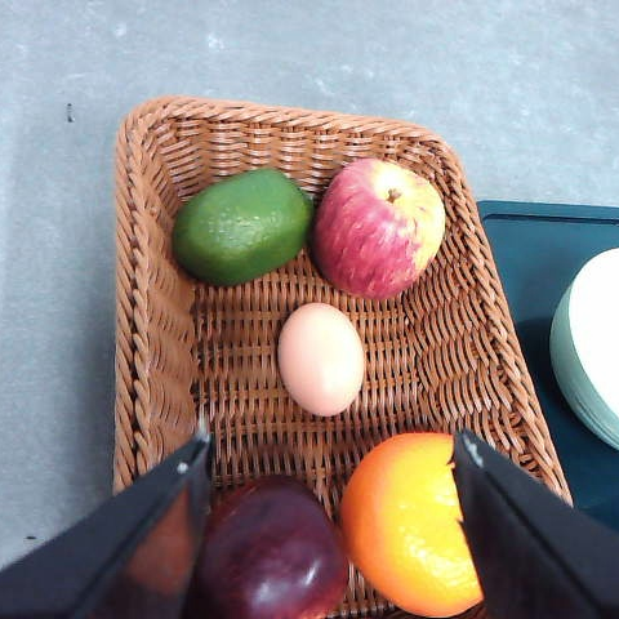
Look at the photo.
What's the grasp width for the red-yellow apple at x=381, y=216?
6.6 cm wide.
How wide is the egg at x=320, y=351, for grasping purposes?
About 4.3 cm.
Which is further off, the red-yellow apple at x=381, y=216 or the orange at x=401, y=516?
The red-yellow apple lies farther out.
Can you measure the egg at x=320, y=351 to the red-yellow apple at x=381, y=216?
I get 7.6 cm.
